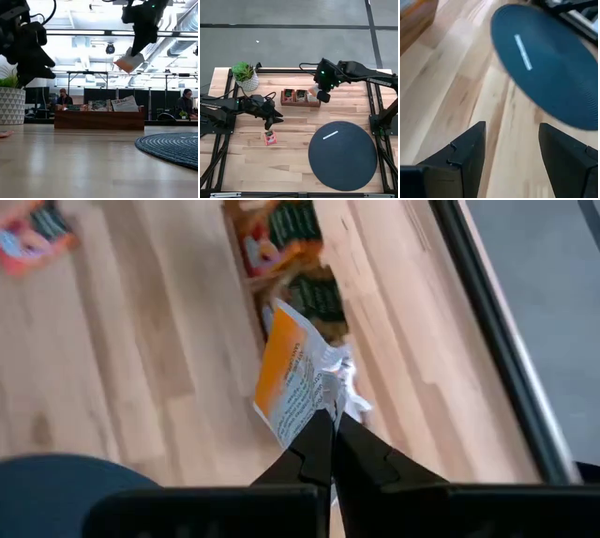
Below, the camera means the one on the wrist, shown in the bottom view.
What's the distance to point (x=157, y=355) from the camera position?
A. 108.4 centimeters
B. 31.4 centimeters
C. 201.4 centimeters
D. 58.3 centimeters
B.
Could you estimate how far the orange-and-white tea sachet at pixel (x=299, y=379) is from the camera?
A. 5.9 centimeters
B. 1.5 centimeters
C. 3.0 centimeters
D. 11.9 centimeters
D.
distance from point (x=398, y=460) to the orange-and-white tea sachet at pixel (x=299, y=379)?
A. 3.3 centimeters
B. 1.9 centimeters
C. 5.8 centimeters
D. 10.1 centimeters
C.
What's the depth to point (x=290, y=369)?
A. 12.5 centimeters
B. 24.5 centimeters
A.
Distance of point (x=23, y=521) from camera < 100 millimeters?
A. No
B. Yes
A.
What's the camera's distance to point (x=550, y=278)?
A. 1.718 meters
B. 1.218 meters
B.
